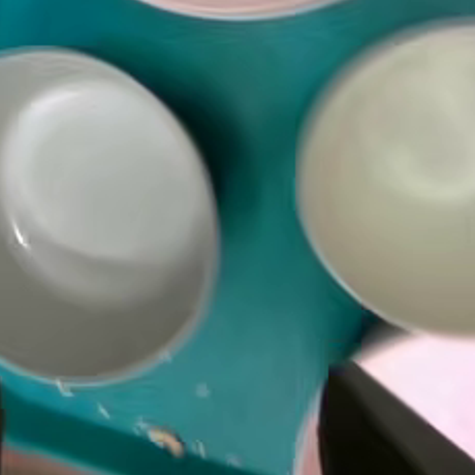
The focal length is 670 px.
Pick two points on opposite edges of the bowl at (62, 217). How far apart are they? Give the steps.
True span ≈ 11.9 cm
Edge pixels: (60, 50), (60, 383)
Span in the image = 383 − 50 = 333 px
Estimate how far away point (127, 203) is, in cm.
26.4
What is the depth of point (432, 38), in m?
0.151
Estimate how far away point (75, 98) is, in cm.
26.0
